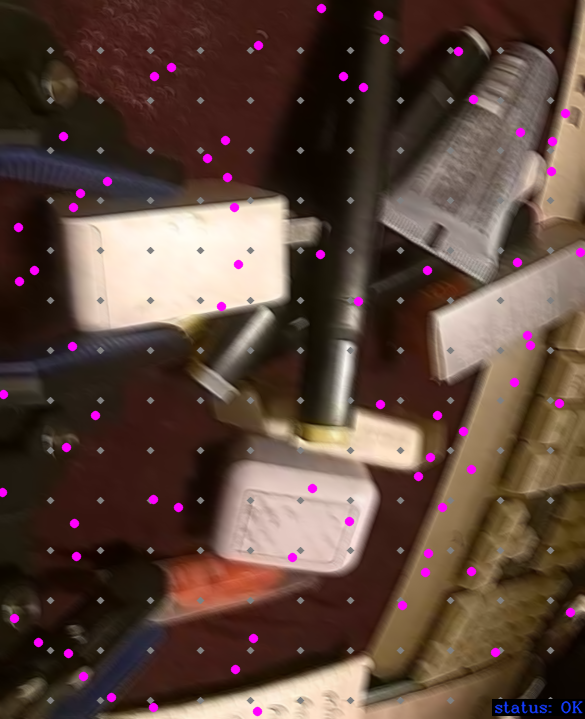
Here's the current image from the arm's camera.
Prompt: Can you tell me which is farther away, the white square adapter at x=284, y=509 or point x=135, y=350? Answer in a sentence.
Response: Between the white square adapter at x=284, y=509 and point x=135, y=350, the object deeper in the scene is the white square adapter at x=284, y=509.

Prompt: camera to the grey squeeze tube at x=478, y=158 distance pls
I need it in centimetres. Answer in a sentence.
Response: The z-distance from the camera to the grey squeeze tube at x=478, y=158 is 15.7 centimeters.

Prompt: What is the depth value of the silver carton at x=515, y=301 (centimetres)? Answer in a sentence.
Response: Along the camera's viewing axis, the silver carton at x=515, y=301 is 19.0 centimeters out.

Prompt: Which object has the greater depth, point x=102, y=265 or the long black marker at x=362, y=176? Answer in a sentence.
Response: Of point x=102, y=265 and the long black marker at x=362, y=176, the one farther from the camera is the long black marker at x=362, y=176.

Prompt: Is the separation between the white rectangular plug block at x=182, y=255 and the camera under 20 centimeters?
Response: Yes.

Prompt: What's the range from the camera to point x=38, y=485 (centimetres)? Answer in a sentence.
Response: The estimated depth of point x=38, y=485 from the camera is 7.7 centimeters.

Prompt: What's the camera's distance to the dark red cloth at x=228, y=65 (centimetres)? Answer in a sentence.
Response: The distance from the camera to the dark red cloth at x=228, y=65 is 13.9 centimeters.

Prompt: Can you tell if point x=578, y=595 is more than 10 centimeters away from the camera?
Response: Yes.

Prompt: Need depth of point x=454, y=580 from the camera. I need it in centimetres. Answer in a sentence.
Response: The image puts point x=454, y=580 at a depth of 29.0 centimeters.

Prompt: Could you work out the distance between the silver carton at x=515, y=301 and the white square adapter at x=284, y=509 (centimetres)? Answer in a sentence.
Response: The silver carton at x=515, y=301 and the white square adapter at x=284, y=509 sit about 10.6 centimeters from each other.

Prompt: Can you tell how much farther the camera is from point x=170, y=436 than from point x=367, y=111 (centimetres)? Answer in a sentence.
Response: Compared with point x=367, y=111, point x=170, y=436 is farther from the lens by 3.7 centimeters.

